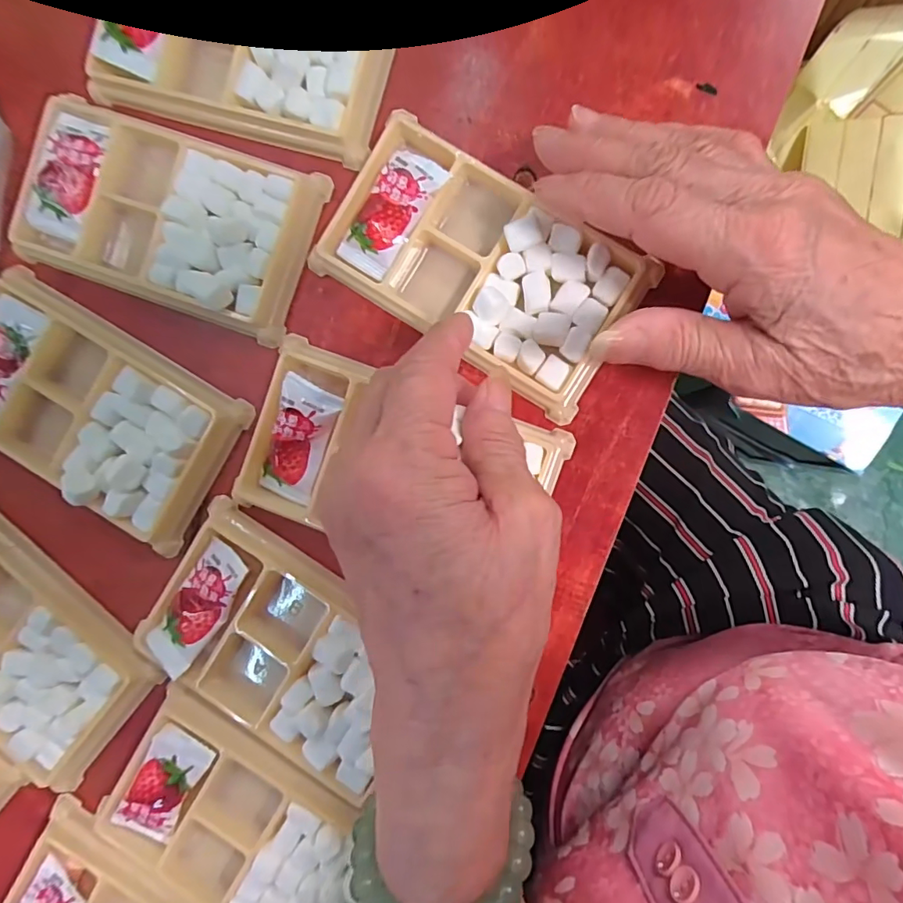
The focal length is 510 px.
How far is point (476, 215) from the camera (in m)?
0.21
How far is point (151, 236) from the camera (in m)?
0.23
